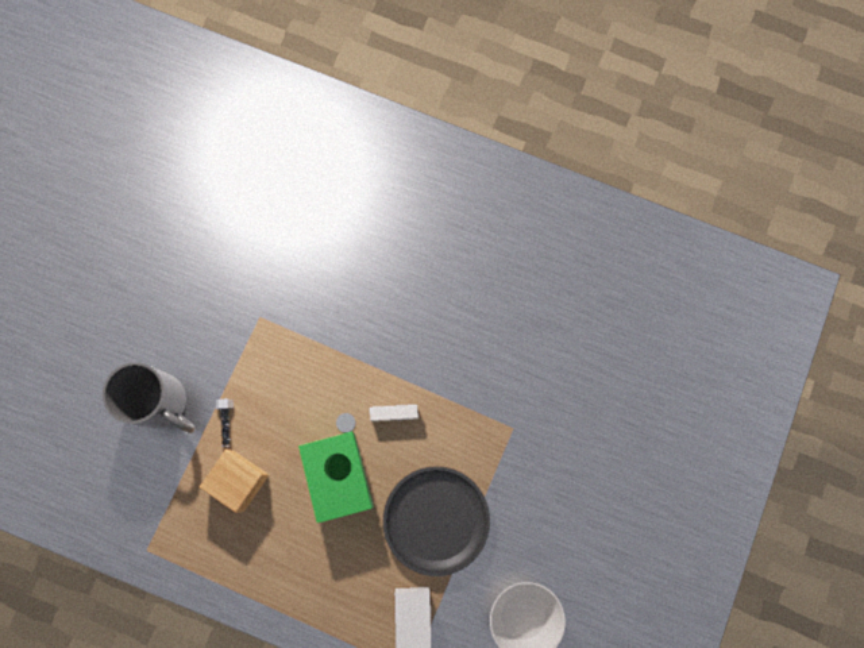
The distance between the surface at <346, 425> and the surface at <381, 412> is 5.3 cm.
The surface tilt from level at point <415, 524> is 0 degrees.
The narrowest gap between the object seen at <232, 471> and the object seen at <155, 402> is 4.4 cm.
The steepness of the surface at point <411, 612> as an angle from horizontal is 0 degrees.
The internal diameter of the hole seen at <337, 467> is 3.3 cm.
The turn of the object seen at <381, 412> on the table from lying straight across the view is 3 degrees.
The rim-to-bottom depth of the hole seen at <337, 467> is 4.3 cm.
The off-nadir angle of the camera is 10 degrees.
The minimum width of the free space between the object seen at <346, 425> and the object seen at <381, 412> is 2.0 cm.
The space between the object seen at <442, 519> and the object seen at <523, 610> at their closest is 5.0 cm.
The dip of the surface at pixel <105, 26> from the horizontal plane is 0 degrees.
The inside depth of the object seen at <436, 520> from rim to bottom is 1.2 cm.
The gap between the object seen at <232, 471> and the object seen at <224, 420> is 0.6 cm.
